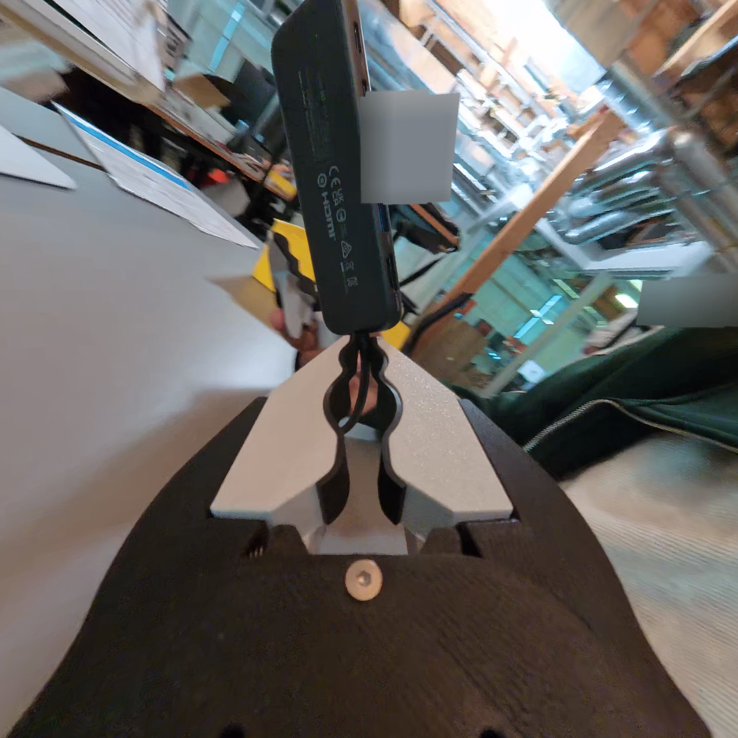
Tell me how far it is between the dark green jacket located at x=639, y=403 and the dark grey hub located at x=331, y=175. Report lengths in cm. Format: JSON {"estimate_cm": 29.2}
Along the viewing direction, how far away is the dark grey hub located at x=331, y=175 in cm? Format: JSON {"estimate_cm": 11.9}
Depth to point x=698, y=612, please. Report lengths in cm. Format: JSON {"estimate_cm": 15.7}
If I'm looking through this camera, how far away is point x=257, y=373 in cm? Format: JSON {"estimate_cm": 31.4}
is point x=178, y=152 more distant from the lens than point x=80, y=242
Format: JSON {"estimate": true}
